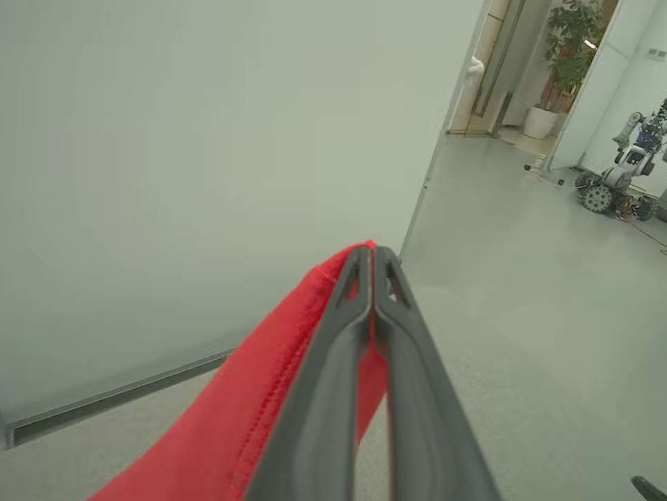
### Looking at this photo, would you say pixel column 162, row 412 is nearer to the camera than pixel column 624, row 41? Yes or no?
yes

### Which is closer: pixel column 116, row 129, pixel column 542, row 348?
pixel column 116, row 129

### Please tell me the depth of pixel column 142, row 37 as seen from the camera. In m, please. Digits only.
0.405

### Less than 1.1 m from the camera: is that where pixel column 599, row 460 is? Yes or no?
yes

